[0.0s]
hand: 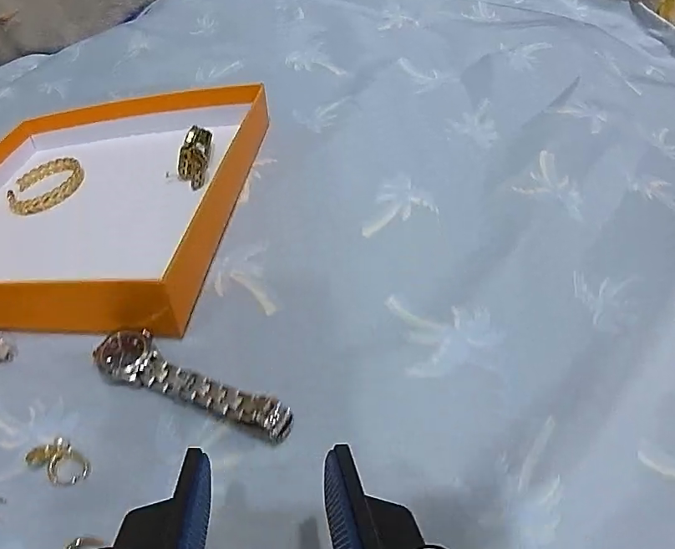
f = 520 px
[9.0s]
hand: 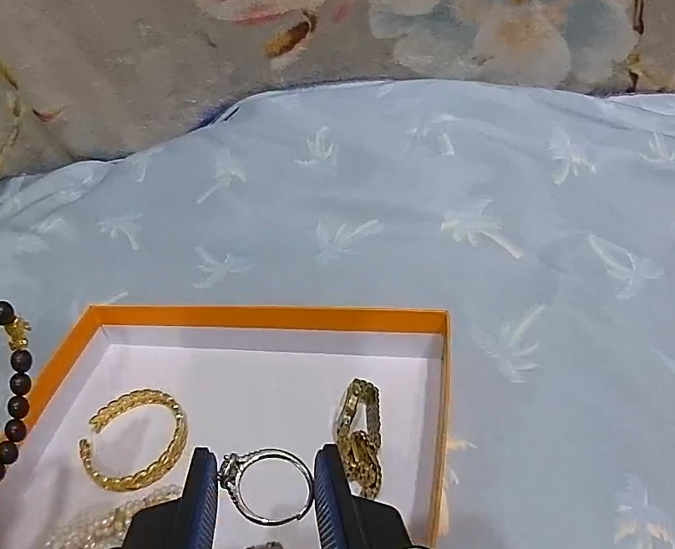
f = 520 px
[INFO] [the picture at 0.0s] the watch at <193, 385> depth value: 18.3 centimeters.
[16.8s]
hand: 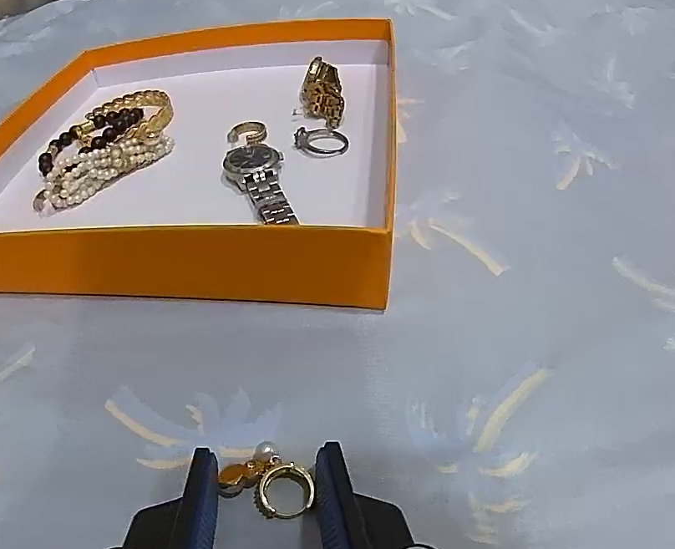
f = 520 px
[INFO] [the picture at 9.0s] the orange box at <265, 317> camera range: 26.3 centimeters.
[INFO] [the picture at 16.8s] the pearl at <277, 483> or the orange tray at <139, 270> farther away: The orange tray.
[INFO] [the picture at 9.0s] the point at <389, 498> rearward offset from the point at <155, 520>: 11.3 centimeters.
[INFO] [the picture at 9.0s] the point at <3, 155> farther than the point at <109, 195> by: 7.2 centimeters.
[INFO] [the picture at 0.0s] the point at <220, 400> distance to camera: 17.6 centimeters.
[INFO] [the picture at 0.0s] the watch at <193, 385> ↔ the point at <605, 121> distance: 31.7 centimeters.
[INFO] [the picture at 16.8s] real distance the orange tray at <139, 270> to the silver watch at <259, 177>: 7.0 centimeters.
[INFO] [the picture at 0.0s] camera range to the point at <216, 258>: 24.7 centimeters.
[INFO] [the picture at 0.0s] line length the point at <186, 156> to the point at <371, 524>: 26.6 centimeters.
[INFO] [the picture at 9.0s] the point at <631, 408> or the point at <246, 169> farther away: The point at <246, 169>.
